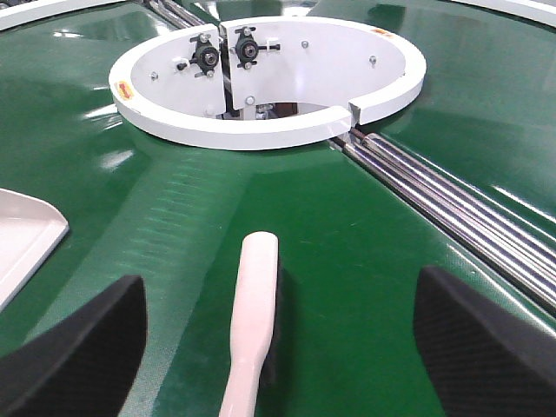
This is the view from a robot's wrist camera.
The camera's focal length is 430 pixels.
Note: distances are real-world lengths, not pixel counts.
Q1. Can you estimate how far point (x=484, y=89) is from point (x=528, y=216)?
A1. Best guess: 0.405 m.

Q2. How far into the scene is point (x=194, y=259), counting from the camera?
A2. It's about 0.502 m away.

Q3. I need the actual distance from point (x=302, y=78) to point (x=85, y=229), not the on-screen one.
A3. Looks like 0.803 m.

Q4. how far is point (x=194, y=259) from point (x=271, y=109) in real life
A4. Estimated: 0.819 m.

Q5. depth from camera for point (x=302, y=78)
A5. 1.188 m or so.

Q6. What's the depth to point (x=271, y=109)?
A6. Its depth is about 1.250 m.

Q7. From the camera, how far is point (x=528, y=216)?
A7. Roughly 0.556 m from the viewpoint.

